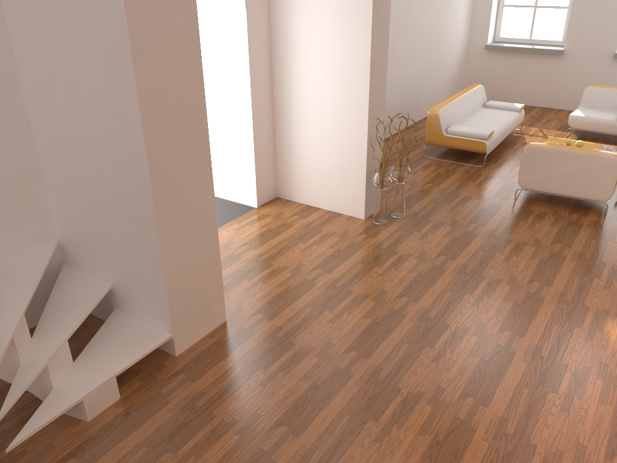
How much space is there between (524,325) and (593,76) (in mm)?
6993

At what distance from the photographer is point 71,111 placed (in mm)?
3285

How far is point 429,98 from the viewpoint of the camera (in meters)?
9.19

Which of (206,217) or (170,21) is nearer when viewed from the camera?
(170,21)

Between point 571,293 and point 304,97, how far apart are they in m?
3.01

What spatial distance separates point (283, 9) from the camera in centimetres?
520

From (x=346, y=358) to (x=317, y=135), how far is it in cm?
263

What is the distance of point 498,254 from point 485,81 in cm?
633

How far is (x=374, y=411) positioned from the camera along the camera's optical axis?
125 inches

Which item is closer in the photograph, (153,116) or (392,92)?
(153,116)

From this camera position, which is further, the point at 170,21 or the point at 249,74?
the point at 249,74

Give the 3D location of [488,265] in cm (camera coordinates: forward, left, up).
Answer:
(471, -155, -29)

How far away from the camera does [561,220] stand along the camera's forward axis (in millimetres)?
5509

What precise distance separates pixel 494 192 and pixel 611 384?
317cm

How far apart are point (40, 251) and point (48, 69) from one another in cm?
128

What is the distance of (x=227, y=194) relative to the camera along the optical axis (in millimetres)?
6079

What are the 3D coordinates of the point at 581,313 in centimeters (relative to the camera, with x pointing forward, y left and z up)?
(405, -202, -61)

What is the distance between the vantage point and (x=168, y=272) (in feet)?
11.2

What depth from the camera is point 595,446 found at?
2.94m

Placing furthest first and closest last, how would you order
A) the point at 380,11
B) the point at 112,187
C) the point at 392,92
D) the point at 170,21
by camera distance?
1. the point at 392,92
2. the point at 380,11
3. the point at 112,187
4. the point at 170,21

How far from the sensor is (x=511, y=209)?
5769 millimetres

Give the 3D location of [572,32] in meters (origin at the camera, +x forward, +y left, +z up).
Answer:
(9.12, -4.41, 3.32)

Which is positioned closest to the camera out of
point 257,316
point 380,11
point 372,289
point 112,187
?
point 112,187
